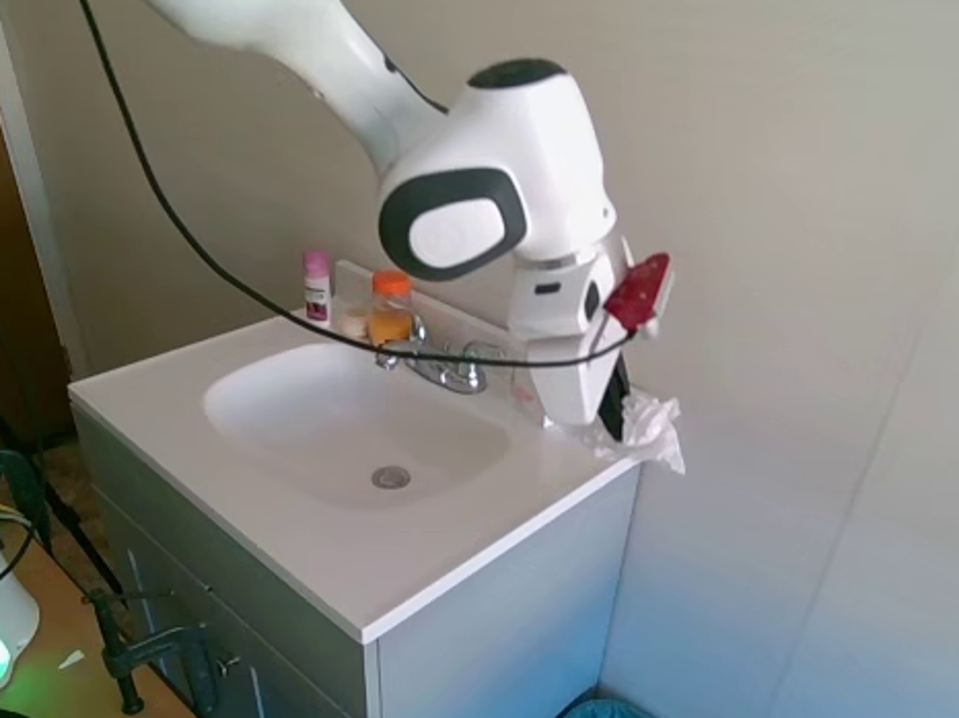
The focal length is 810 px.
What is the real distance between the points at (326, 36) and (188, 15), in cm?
12.5
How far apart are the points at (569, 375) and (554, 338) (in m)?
0.031
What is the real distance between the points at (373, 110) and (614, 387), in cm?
30.7
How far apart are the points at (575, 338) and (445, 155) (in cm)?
16.2
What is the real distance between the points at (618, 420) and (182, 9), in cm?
46.8
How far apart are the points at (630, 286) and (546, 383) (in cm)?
16.8
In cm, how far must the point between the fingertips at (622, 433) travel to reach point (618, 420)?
2.8
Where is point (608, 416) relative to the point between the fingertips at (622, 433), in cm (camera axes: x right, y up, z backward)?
-1.8, 1.4, 2.5
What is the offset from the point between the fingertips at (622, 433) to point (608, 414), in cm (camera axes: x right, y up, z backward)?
-1.9, 1.6, 2.8
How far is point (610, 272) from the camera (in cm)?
62.7
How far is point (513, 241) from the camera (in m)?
0.598
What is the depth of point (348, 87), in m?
0.631
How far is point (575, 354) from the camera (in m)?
0.613
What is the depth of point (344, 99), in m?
0.638
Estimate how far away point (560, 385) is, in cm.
63.1
